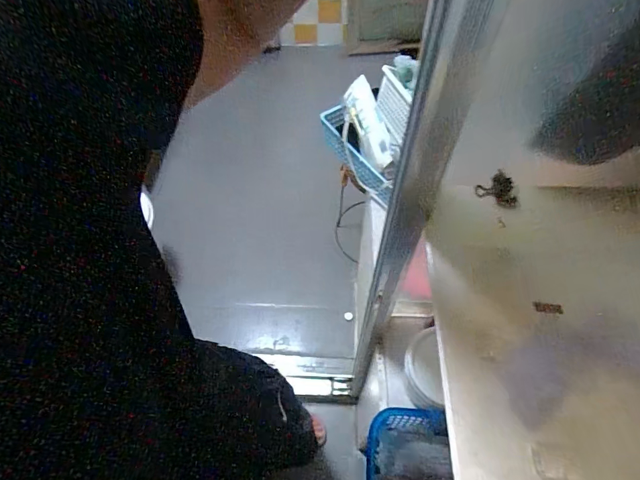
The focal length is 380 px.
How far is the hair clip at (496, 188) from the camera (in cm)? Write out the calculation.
Endpoints: (473, 188), (514, 188)
Physical size: about 4.3 cm
Apparent size = 514 - 473 = 41 px
Distance = focal length * physical size / apparent size = 380 * 4.3 / 41 = 39.9 cm
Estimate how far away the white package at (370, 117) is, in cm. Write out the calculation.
Endpoints: (350, 85), (384, 170)
Physical size: about 21.8 cm
Apparent size = sqrt((384 - 350)^2 + (170 - 85)^2) = 92 px
Distance = focal length * physical size / apparent size = 380 * 21.8 / 92 = 90.0 cm
